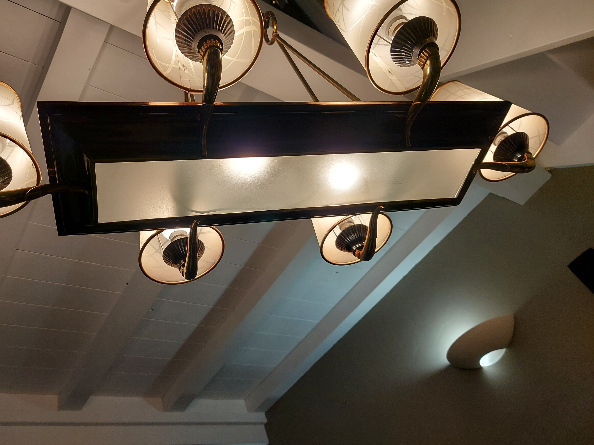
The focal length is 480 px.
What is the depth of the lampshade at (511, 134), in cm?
93.1
